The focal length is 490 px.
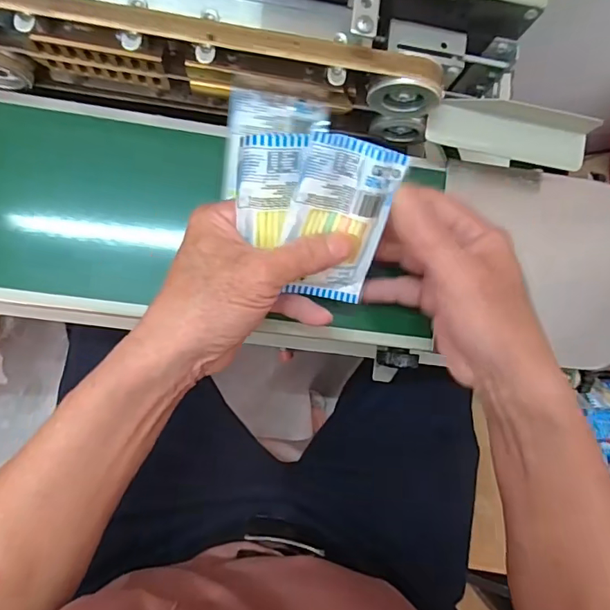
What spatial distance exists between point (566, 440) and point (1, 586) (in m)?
0.311

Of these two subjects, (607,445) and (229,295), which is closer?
(229,295)

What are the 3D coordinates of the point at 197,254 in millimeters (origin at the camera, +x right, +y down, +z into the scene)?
(-61, -29, 278)

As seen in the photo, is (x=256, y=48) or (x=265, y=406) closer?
(x=256, y=48)

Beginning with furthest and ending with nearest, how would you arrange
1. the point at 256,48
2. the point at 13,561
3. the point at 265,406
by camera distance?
the point at 265,406
the point at 256,48
the point at 13,561

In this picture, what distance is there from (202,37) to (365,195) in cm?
13.5

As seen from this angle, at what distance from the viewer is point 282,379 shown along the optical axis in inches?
39.88

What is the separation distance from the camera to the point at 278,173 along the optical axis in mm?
283

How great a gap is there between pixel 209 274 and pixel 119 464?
0.122 m

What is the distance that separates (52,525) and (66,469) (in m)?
0.031

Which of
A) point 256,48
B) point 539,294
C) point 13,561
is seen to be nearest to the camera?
point 13,561

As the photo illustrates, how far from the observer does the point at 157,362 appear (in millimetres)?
269

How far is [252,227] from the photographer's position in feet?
0.979

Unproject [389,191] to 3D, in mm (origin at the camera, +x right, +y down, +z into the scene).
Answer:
(51, -68, 293)

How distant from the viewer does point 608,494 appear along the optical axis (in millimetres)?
281

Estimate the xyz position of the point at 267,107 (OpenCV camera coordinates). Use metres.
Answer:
(-0.027, -0.140, 0.346)

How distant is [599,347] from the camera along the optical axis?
0.407m

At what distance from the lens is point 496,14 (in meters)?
0.305

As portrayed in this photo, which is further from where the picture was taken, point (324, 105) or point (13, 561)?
point (324, 105)

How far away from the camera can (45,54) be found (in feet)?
1.070

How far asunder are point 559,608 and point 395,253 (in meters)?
0.239

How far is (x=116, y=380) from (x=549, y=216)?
368 millimetres

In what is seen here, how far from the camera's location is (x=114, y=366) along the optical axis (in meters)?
0.270
